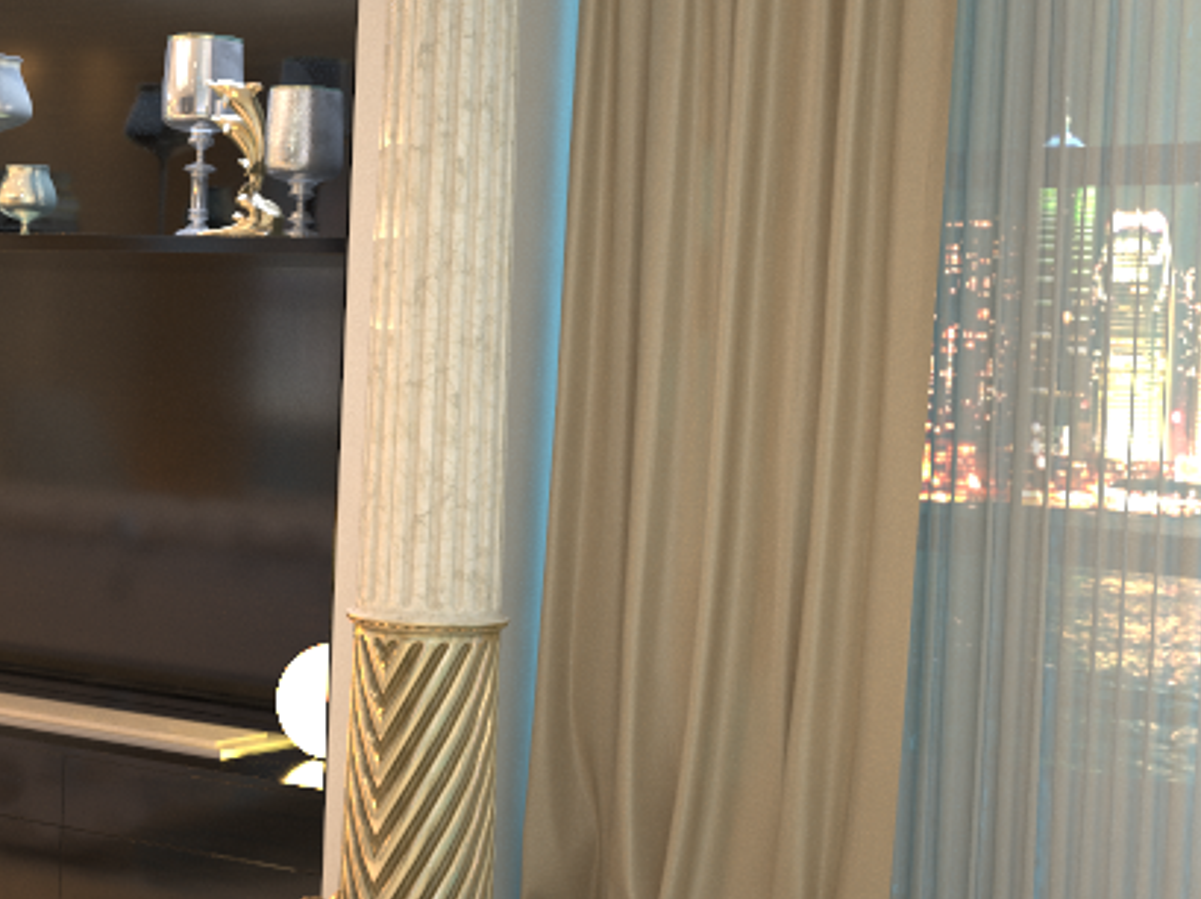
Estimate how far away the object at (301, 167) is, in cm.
503.2
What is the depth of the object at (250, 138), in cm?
480.8
